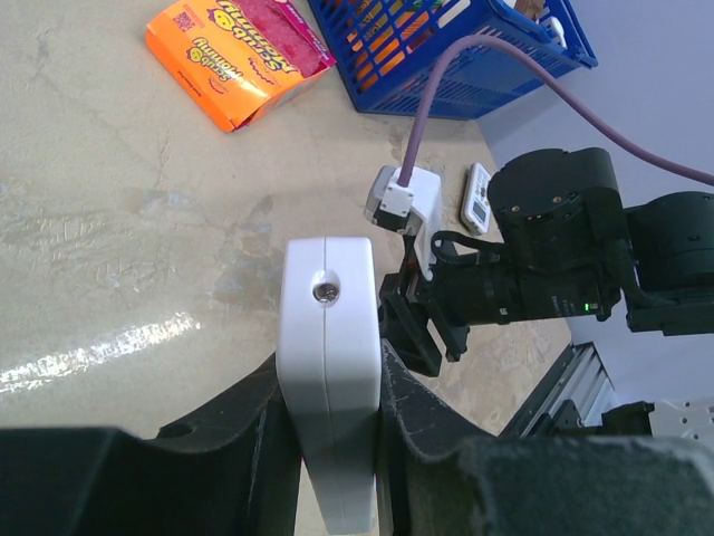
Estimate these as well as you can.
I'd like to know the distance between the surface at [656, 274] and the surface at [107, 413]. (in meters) 0.340
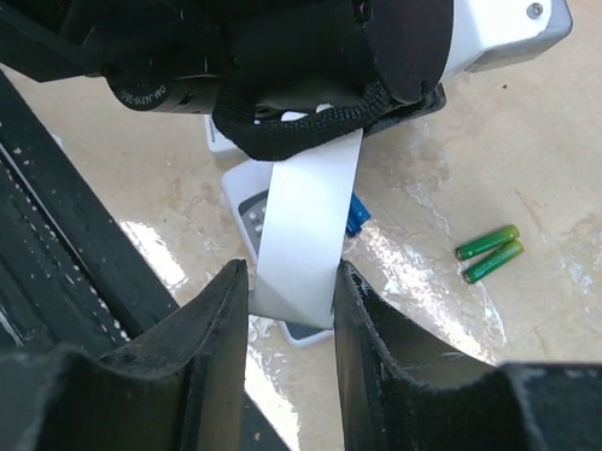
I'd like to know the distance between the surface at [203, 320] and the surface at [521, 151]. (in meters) 0.314
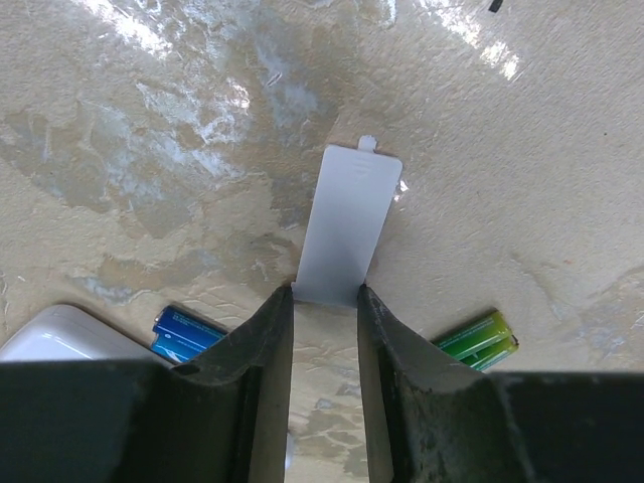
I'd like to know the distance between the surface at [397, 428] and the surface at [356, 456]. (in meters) 0.185
